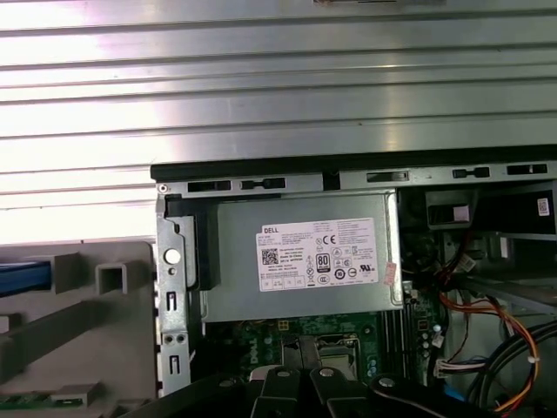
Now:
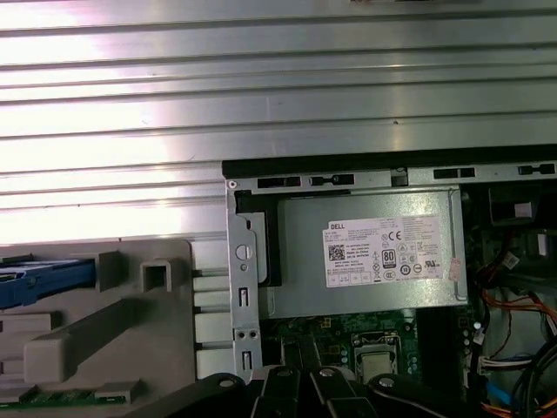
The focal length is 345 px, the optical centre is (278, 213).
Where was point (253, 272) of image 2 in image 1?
[181, 276]
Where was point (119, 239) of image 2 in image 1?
[81, 242]
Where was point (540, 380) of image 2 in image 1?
[499, 381]
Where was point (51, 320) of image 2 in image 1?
[9, 322]
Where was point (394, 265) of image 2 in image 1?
[328, 269]
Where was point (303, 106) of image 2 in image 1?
[265, 108]
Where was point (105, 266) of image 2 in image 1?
[62, 269]
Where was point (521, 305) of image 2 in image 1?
[478, 307]
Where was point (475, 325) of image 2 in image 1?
[435, 327]
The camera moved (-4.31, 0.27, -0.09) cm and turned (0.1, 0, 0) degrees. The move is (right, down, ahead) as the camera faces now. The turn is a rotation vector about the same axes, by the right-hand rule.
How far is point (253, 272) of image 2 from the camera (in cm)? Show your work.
Same point in image 1: (181, 276)
Lens distortion: small
Corrected for the turn = (181, 276) rotated by (-0.1, 0, 0) degrees = (181, 277)
Disparity in x = 181 - 253 = -72 px
Pixels from centre = 181 - 278 = -97 px
Depth = (focal length * move right - pixels from centre * move ahead) / disparity = (345 * (-4.31) - (-97) * (-0.09)) / (-72) = (-1486.95 - 8.73) / (-72) = -1495.68 / (-72) = 20.8 cm
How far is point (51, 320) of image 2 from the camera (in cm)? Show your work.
Same point in image 1: (9, 322)
Lens distortion: small
Corrected for the turn = (9, 322) rotated by (-0.1, 0, 0) degrees = (9, 323)
Disparity in x = 9 - 51 = -42 px
Pixels from centre = 9 - 278 = -269 px
Depth = (focal length * move right - pixels from centre * move ahead) / disparity = (345 * (-4.31) - (-269) * (-0.09)) / (-42) = (-1486.95 - 24.21) / (-42) = -1511.16 / (-42) = 36.0 cm
